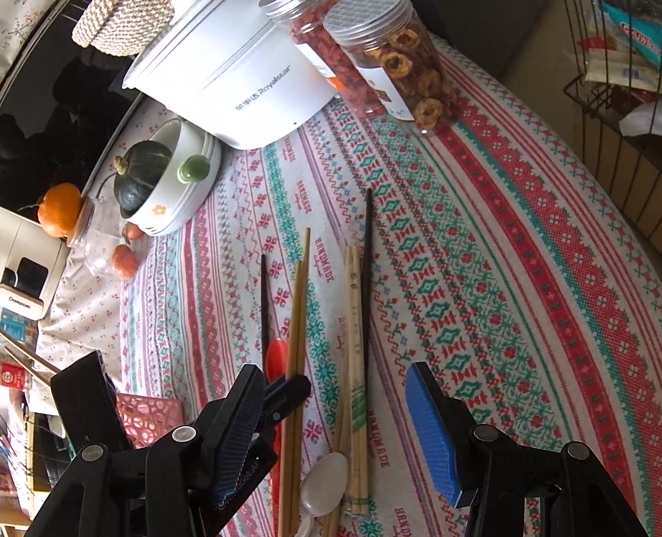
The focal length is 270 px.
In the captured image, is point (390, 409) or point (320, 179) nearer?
point (390, 409)

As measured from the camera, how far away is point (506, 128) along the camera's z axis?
8.17 inches

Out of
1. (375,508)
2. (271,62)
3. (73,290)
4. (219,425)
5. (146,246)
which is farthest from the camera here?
(73,290)

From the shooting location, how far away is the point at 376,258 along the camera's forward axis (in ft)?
0.779

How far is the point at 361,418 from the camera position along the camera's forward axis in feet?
0.641

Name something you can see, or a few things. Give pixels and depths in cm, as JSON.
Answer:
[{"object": "black chopstick", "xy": [367, 268], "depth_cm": 23.7}, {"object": "translucent white spoon", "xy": [326, 479], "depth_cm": 18.4}]

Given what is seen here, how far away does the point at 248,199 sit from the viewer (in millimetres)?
348

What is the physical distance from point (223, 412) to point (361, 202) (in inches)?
8.36

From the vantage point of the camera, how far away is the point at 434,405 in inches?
3.77

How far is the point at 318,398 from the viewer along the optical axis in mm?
225

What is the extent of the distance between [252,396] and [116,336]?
30.28 inches

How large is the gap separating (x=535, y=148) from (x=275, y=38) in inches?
9.17

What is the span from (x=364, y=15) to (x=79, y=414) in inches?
10.22

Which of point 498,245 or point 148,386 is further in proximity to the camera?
point 148,386

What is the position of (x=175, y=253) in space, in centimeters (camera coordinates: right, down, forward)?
(-21.1, -2.1, 39.9)

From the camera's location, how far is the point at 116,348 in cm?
66.5

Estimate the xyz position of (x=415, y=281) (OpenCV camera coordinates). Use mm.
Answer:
(58, 9, 215)

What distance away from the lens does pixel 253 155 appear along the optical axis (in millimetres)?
372
